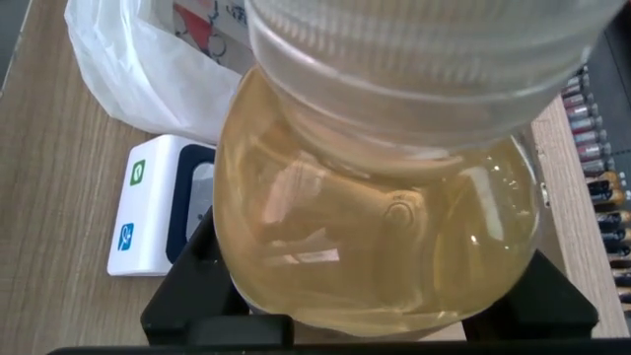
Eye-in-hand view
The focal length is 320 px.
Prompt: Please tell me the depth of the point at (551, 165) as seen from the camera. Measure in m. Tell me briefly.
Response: Somewhere near 0.253m.

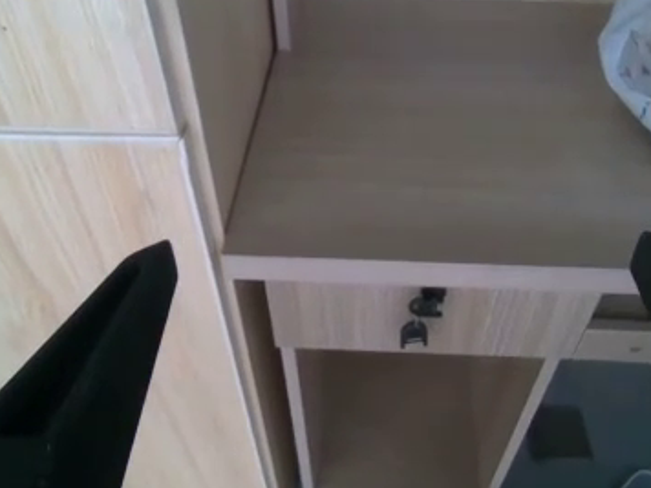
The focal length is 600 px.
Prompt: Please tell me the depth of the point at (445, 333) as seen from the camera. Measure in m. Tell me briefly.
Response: Somewhere near 0.533m.

